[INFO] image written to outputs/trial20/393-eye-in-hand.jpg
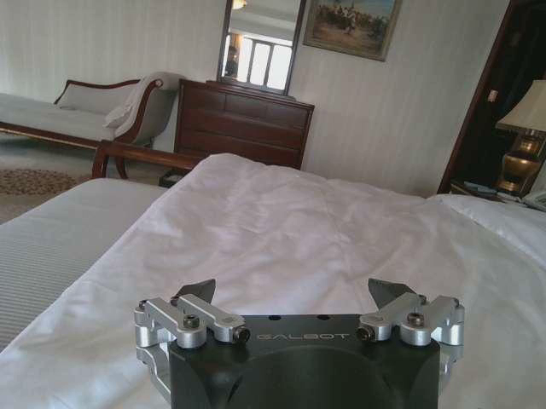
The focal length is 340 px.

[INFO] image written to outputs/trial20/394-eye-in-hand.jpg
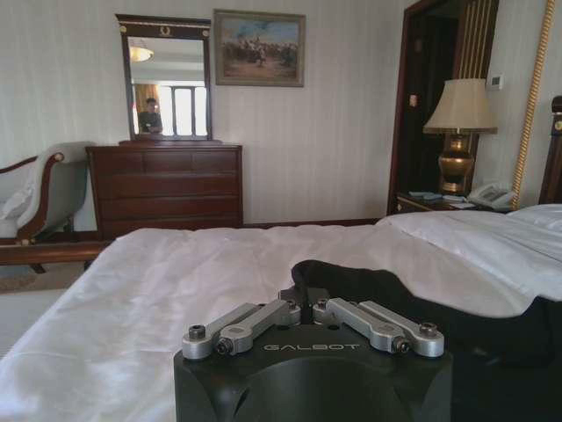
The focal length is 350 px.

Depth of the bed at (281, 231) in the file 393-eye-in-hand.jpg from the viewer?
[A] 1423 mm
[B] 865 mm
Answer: B
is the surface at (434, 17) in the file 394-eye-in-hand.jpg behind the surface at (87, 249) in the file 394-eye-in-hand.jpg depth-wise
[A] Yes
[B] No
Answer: A
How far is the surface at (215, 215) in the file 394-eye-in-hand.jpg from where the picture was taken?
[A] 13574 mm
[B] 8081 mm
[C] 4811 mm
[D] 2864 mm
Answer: D
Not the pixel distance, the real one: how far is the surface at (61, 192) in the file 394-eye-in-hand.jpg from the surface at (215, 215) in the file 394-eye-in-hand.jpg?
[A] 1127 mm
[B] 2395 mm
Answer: A
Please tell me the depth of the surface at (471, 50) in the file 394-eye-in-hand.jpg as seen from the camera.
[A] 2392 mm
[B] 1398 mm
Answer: A
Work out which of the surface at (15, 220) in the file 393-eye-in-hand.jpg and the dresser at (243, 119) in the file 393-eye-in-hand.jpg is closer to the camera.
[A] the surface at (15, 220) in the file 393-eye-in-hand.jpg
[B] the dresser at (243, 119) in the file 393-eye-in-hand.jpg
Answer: A
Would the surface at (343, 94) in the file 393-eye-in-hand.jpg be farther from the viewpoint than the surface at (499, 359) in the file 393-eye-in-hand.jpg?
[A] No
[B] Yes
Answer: B
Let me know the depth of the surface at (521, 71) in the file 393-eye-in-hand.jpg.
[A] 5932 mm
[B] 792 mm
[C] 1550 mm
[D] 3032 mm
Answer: D
